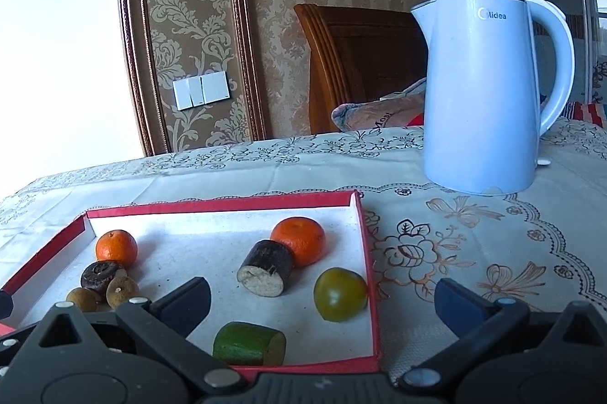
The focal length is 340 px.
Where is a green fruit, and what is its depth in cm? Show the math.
Position in the image: (341, 290)
Endpoints: (340, 267), (340, 321)
Size in pixels = 321 - 267 = 54 px
Physical size ≈ 3.4 cm
Distance = focal length × physical size / size in pixels = 340 × 3.4 / 54 = 21.4 cm
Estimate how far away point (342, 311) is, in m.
0.198
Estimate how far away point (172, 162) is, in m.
0.596
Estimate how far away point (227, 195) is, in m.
0.422
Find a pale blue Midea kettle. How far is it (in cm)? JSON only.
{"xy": [486, 119], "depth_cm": 33.0}
